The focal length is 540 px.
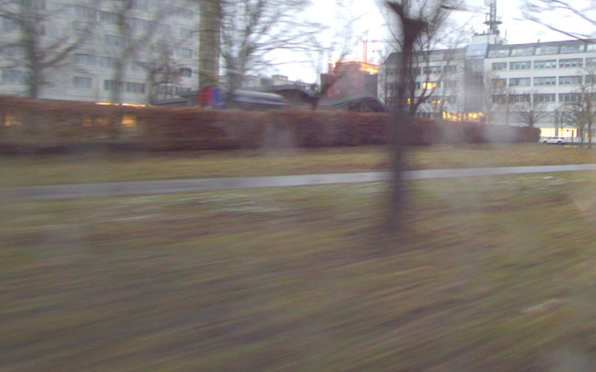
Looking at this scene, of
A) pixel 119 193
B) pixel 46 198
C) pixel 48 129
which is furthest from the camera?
pixel 48 129

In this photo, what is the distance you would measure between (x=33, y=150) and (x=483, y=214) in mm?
15998

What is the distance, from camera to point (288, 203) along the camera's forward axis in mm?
9619

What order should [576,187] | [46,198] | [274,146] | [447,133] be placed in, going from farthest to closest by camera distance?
[447,133] → [274,146] → [576,187] → [46,198]

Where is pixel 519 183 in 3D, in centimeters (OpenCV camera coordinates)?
(584, -5, 1358)

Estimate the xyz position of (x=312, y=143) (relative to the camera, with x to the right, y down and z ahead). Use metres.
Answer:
(0.85, -2.30, 30.29)

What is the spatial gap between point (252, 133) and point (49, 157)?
30.6ft

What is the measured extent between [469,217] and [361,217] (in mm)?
1713

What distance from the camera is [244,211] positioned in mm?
8776

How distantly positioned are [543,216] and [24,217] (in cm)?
765

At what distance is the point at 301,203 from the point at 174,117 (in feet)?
46.5

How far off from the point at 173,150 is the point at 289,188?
41.3 ft

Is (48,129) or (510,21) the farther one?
(48,129)

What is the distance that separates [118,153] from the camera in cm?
2060

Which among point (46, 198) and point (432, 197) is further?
point (432, 197)

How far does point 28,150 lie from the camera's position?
19.2 m

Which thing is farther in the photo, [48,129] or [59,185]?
[48,129]

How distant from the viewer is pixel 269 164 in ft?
57.3

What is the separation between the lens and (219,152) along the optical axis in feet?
78.3

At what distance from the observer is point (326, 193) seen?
1081cm

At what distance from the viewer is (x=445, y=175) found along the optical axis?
15520mm

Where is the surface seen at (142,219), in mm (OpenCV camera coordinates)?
(-2169, 436, 8090)

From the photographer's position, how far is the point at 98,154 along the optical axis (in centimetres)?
1979
